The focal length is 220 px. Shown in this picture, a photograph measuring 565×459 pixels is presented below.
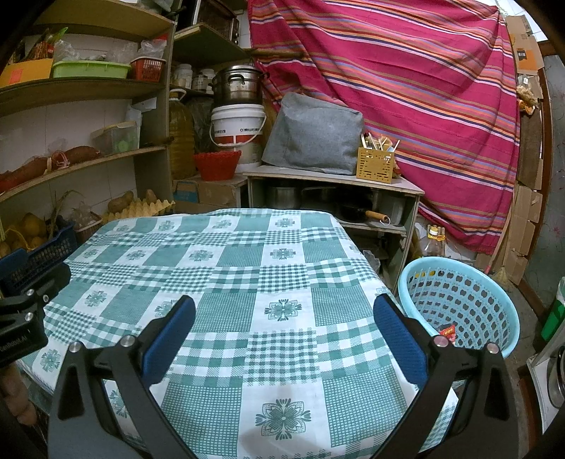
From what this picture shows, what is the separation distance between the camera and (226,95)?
927 millimetres

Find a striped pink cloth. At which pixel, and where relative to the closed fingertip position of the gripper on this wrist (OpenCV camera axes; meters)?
(423, 88), offset (0.787, -0.841, 0.698)

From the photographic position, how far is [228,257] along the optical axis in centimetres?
39.9

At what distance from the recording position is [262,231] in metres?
0.504

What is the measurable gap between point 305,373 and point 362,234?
40.03 inches

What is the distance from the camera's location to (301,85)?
99.3 centimetres

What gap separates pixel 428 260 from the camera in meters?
0.342

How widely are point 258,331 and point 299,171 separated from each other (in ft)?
2.683

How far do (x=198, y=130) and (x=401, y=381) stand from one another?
1.330m

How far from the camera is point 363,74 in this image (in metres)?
0.881

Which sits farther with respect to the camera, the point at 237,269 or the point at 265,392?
the point at 237,269

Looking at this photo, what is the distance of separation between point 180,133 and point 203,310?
3.210ft

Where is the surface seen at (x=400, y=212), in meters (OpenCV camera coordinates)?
(0.506, -0.083, 0.837)

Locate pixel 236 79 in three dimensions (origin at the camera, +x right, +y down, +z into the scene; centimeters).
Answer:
(-23.5, -76.1, 87.6)

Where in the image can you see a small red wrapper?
(447, 332)

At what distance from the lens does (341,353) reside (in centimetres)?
20.8

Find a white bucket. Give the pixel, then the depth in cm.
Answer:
[240,130], 100.2 cm

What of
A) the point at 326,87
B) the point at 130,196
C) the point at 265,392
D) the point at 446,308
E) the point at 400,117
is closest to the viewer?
the point at 265,392

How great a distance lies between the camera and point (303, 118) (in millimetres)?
858

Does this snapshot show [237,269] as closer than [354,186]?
Yes

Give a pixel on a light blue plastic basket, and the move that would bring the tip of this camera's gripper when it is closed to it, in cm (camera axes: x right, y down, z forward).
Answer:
(459, 303), offset (36.5, 11.3, 19.4)

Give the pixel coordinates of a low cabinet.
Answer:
(332, 197)
